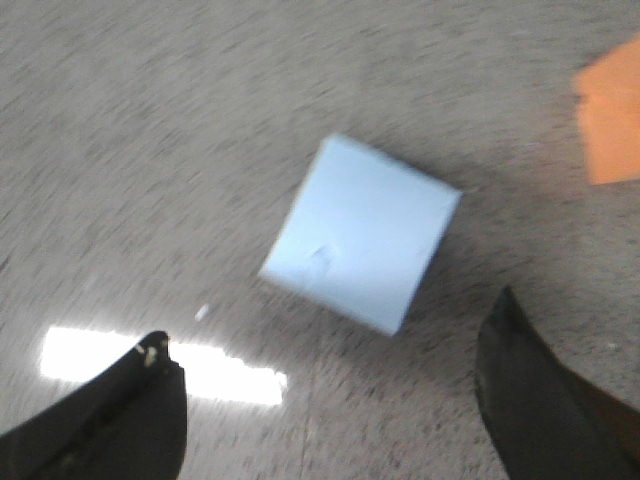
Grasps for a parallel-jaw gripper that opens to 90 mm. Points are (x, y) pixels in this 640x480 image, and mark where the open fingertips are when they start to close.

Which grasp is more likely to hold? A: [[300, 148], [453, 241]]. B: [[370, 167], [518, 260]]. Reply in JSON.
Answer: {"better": "A", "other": "finger_hits_object"}

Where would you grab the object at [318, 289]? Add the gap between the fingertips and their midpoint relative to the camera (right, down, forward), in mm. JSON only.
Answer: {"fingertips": [[275, 200], [433, 276]], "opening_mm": 81, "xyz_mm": [17, 5, 228]}

